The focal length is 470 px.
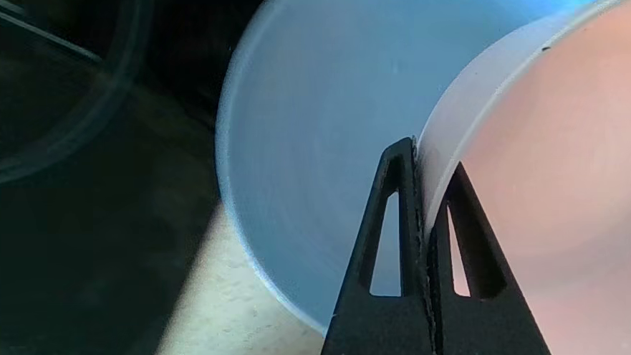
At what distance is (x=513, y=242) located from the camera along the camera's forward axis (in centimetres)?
16.7

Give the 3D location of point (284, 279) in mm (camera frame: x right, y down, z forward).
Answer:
(-14, 50, 231)

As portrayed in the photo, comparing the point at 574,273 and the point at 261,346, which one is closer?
the point at 574,273

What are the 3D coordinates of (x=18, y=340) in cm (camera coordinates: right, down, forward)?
(-14.2, 7.9, 24.2)

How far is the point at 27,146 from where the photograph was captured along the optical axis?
225 mm

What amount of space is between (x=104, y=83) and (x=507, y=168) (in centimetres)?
17.8

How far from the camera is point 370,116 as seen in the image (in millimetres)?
220

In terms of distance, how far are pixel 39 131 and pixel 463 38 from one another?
198mm

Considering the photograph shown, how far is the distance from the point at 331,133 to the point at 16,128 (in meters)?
0.141

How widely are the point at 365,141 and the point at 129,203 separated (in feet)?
0.379

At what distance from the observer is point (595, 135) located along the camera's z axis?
0.154 metres

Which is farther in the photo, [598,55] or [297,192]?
[297,192]

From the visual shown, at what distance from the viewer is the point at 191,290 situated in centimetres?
23.9

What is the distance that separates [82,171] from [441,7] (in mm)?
182

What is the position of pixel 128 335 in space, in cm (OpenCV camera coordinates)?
(-9.1, 7.8, 24.1)

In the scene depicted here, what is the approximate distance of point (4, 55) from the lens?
21.9 centimetres

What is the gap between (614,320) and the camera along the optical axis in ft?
0.513

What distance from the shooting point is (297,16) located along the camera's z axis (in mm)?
208

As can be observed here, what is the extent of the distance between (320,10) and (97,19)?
0.099 metres

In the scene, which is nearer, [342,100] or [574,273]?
[574,273]

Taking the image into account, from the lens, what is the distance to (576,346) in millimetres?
157
